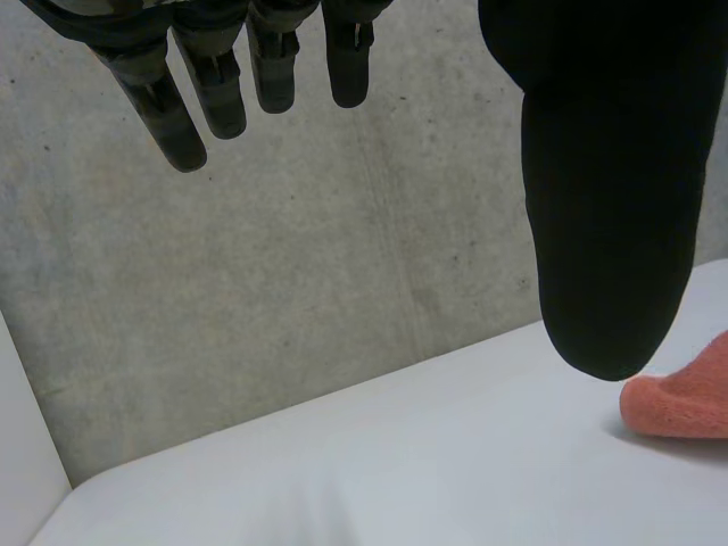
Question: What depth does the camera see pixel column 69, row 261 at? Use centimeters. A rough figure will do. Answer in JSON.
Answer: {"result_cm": 63}

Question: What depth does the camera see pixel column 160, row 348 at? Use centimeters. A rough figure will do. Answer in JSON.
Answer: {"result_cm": 67}

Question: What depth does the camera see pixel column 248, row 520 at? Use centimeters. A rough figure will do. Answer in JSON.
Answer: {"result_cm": 46}

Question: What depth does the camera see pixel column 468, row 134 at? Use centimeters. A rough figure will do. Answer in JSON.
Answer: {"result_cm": 74}

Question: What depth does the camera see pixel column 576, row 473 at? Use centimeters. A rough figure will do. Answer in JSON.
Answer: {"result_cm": 39}

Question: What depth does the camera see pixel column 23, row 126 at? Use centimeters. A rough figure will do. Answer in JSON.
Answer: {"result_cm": 60}

